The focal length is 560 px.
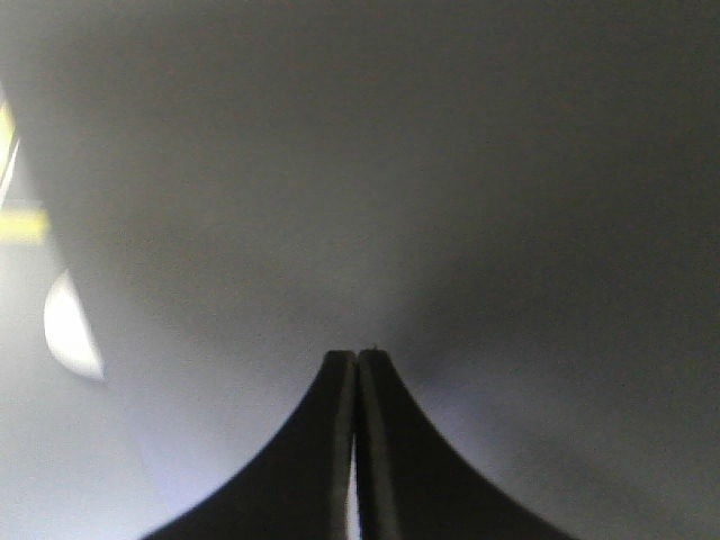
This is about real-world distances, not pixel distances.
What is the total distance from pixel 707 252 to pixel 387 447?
0.249ft

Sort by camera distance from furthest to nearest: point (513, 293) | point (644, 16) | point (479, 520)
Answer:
point (513, 293) → point (644, 16) → point (479, 520)

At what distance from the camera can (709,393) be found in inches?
4.44

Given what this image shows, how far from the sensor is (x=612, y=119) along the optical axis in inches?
4.46

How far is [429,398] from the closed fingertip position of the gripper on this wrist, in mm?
30

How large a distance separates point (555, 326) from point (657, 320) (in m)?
0.021

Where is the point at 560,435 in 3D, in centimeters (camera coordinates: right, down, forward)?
(4.7, 4.2, 13.0)

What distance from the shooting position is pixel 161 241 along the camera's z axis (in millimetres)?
232

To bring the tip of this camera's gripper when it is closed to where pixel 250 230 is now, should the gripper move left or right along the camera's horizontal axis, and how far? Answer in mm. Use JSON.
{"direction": "left", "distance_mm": 37}

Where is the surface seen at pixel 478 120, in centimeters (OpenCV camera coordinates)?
(2.8, -3.1, 13.1)

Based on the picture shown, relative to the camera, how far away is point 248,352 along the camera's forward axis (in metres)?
0.199

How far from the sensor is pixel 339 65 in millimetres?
153

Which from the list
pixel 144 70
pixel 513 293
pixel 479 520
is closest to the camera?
pixel 479 520

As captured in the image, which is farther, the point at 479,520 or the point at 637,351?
the point at 637,351

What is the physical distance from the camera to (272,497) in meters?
0.066

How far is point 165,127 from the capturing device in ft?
0.701

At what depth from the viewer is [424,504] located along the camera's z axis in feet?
0.215

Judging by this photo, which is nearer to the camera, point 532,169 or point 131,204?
point 532,169

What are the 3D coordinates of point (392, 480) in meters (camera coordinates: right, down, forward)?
(0.004, 0.029, 0.071)

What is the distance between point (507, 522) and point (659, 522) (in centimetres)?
8.1

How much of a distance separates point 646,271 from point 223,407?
15.9cm

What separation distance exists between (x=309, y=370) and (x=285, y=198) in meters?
0.056

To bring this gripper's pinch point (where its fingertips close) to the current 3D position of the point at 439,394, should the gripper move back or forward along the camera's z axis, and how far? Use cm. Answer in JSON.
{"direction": "forward", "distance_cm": 2.7}

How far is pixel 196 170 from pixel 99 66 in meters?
0.076

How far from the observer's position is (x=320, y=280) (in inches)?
6.68

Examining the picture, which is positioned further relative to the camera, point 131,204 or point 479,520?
point 131,204

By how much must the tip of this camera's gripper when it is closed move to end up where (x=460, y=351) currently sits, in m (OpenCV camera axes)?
(0.026, -0.005, 0.021)
